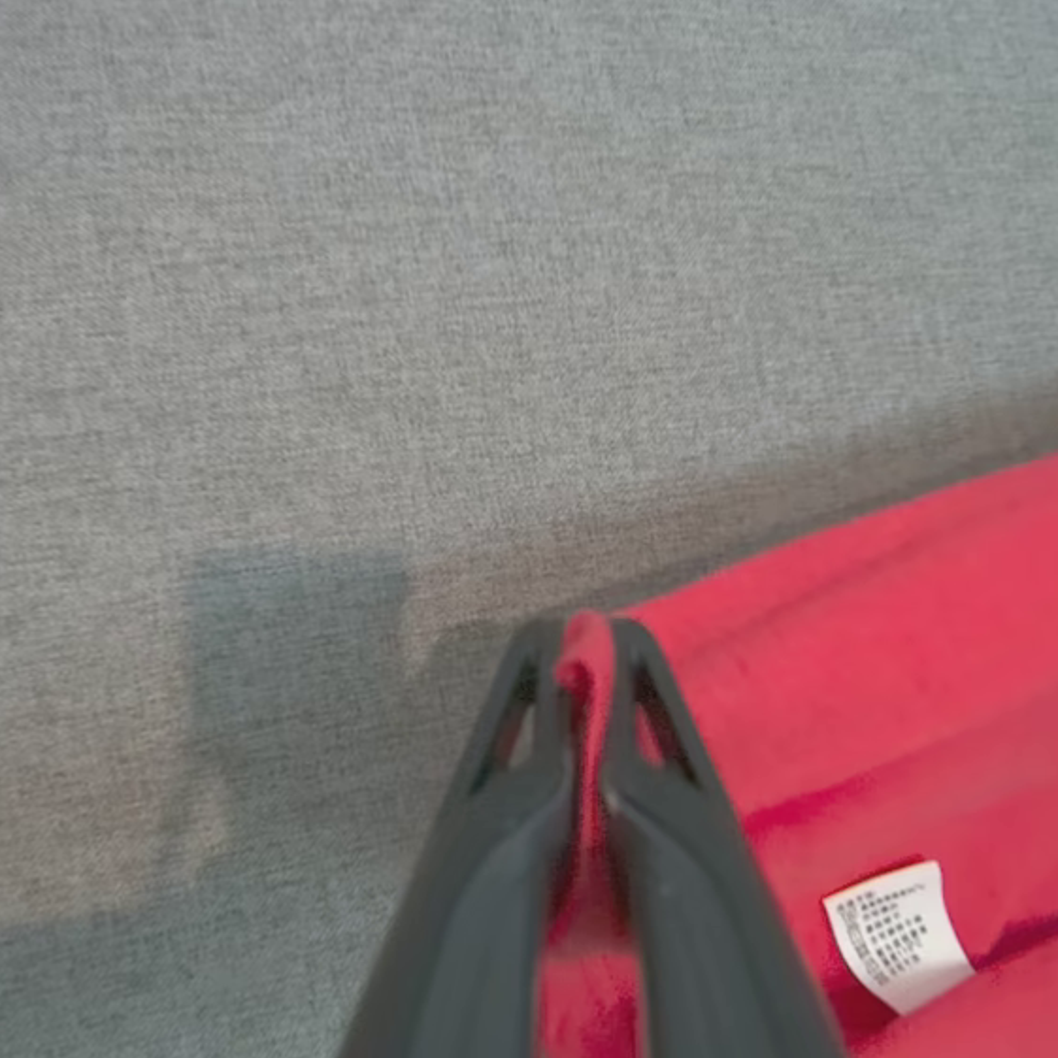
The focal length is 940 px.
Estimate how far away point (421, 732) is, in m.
0.169
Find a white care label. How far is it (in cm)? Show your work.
Location: (889, 925)
Edges: (878, 875), (921, 1006)
Apparent span = √((921 − 878)² + (1006 − 875)²) = 138 px
Physical span ≈ 2.9 cm
Depth = focal length × physical span ÷ apparent span = 940 × 2.9 ÷ 138 = 19.8 cm
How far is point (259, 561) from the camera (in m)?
0.163
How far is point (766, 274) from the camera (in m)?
0.200
